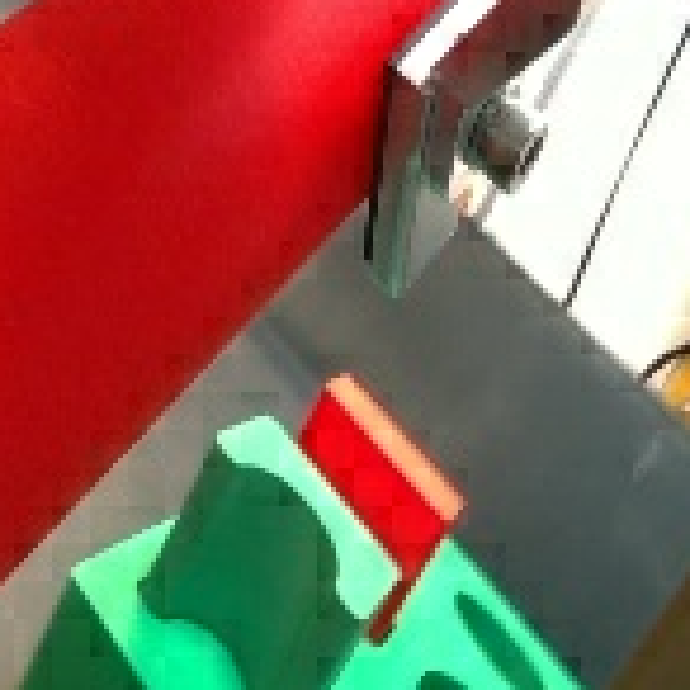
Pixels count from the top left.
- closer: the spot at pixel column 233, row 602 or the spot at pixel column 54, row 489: spot at pixel column 54, row 489
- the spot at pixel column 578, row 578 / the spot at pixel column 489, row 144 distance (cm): 44.9
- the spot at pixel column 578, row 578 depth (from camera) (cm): 52.0
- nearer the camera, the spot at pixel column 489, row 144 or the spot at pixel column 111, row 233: spot at pixel column 111, row 233
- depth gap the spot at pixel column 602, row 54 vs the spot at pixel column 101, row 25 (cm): 51.8
